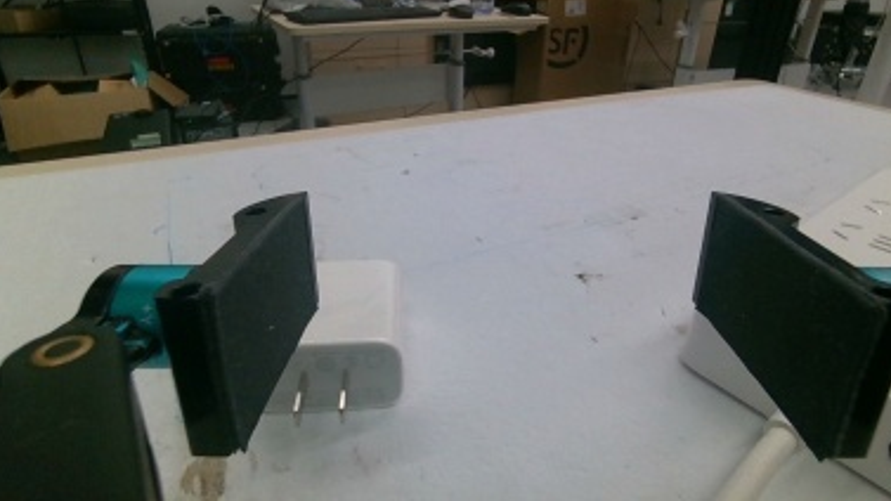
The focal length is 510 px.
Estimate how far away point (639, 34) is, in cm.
267.4
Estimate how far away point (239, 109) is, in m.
2.60
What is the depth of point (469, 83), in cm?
272.9
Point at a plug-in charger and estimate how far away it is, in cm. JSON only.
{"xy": [341, 376], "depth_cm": 15.9}
